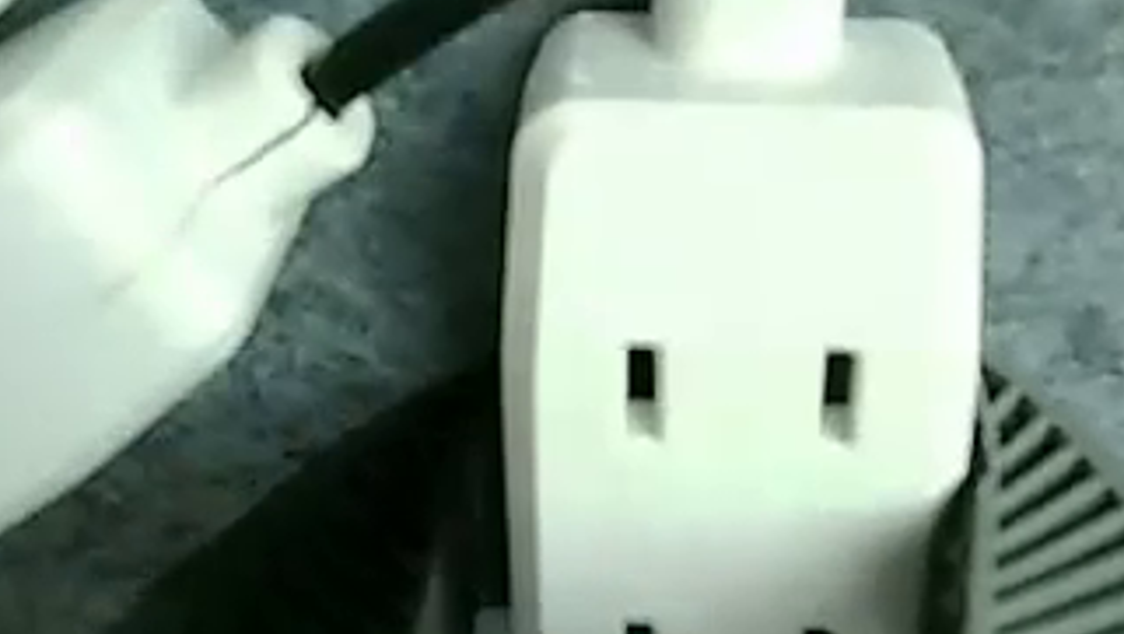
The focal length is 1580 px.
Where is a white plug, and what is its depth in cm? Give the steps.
Location: (744, 215)
Edges: (505, 331), (978, 331)
Span in pixels = 978 − 505 = 473 px
Real span ≈ 2.8 cm
Depth = focal length × real span ÷ span in pixels = 1580 × 2.8 ÷ 473 = 9.4 cm
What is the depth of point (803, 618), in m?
0.102
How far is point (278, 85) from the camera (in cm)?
9.1
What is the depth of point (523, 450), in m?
0.098
